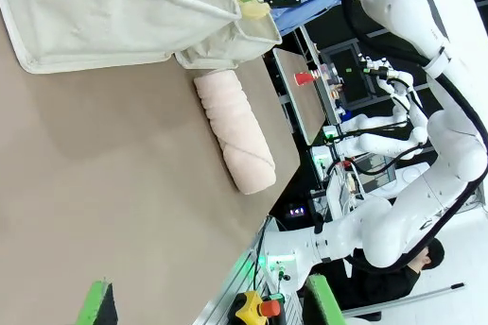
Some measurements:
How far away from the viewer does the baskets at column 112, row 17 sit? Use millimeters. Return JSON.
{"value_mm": 251}
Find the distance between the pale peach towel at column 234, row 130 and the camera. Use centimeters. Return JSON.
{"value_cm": 54.8}
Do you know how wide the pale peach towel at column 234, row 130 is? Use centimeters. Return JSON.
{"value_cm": 7.3}
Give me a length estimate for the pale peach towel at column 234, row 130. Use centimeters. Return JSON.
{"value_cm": 21.1}
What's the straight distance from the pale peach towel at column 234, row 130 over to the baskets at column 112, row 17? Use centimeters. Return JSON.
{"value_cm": 32.4}
